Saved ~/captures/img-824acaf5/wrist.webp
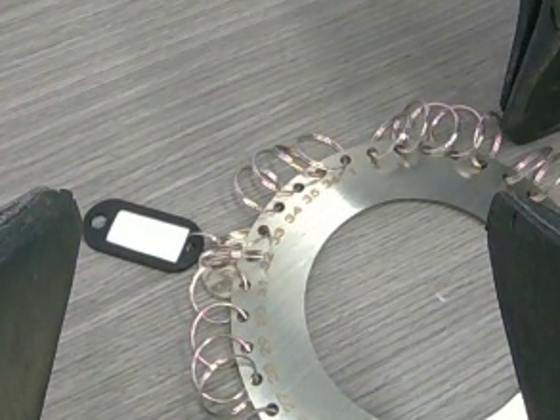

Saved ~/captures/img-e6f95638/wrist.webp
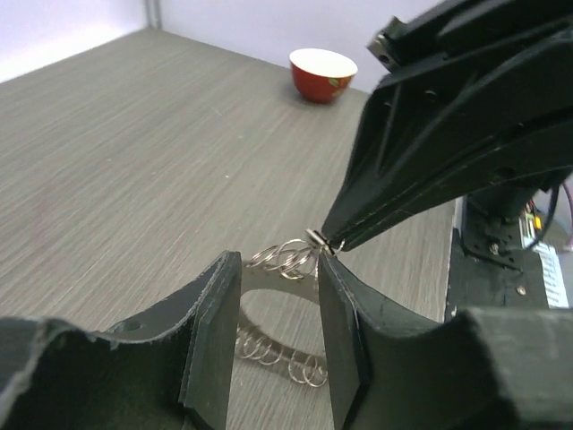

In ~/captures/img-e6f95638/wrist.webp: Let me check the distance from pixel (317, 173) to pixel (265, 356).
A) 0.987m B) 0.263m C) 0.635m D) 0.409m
B
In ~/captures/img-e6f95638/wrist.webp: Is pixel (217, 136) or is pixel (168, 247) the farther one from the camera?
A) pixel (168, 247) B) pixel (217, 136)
B
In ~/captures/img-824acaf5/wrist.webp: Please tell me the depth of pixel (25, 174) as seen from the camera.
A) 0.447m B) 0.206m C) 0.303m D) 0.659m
C
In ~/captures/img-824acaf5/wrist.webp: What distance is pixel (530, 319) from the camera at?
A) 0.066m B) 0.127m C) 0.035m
B
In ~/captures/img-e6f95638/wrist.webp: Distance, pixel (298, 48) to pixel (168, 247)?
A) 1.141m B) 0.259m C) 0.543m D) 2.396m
C
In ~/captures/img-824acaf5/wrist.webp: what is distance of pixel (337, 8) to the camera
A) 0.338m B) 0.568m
A
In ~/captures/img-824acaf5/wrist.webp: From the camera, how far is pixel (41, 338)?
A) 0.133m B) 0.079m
A
